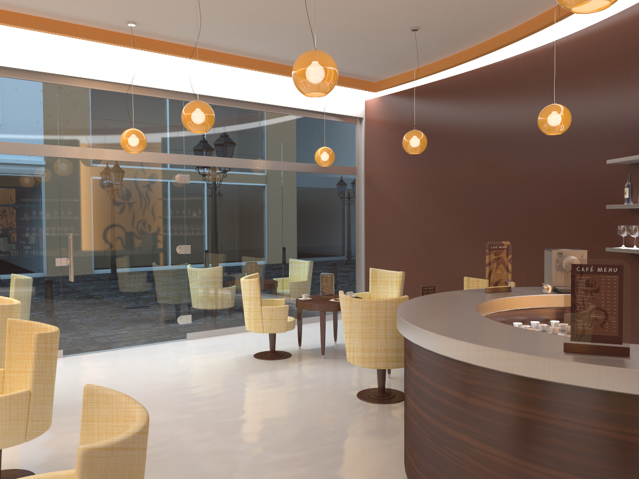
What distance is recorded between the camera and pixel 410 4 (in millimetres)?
5903

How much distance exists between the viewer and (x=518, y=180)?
708 cm

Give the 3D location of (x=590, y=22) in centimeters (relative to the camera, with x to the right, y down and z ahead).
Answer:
(301, -241, 615)

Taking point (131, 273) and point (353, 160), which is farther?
point (353, 160)

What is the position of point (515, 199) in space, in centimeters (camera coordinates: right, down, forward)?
(253, -51, 713)

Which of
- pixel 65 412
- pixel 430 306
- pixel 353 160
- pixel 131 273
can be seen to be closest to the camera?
pixel 430 306

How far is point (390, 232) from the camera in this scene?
9.24 meters

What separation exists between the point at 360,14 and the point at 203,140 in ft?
9.85

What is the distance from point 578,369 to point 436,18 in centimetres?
509

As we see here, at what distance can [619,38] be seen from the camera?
5635 mm

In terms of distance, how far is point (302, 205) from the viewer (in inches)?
356

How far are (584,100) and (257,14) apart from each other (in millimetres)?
3746

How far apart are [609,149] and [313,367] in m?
3.98

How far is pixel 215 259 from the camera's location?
26.7 feet

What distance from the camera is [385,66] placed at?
27.1 feet

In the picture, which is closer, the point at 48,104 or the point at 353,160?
the point at 48,104

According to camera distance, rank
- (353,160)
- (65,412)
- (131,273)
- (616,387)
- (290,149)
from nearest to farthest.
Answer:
(616,387)
(65,412)
(131,273)
(290,149)
(353,160)

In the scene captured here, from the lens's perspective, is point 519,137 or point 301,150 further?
point 301,150

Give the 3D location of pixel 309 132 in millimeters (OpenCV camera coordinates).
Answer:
(-159, -1760, 9103)

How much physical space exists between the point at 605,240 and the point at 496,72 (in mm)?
2791

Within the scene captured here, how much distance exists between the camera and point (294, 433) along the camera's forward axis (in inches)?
173

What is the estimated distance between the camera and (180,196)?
7806 millimetres

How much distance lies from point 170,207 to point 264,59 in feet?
8.18
